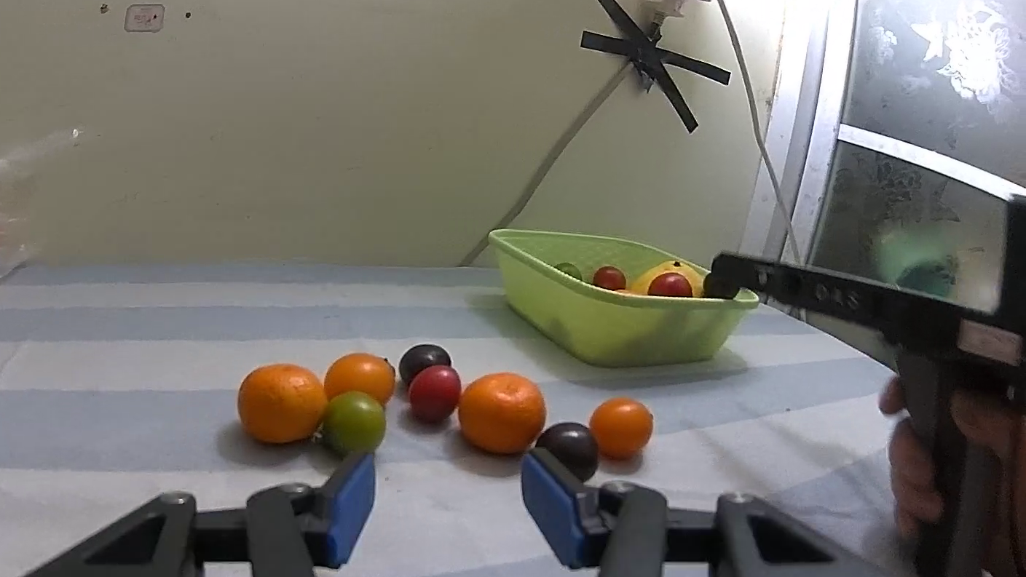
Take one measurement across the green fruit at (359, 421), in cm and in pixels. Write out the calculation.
True span ≈ 2.7 cm
Edge pixels: (320, 428), (385, 418)
Span in the image = √((385 - 320)² + (428 - 418)²) = 66 px
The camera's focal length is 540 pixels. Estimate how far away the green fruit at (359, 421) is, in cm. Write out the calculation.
Depth = focal length · true span / span in the image = 540 · 2.7 / 66 = 22.1 cm
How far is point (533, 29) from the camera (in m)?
0.47
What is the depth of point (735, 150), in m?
0.62
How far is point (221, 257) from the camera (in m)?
0.45
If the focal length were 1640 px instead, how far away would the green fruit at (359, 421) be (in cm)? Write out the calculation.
Depth = focal length · true span / span in the image = 1640 · 2.7 / 66 = 67.1 cm
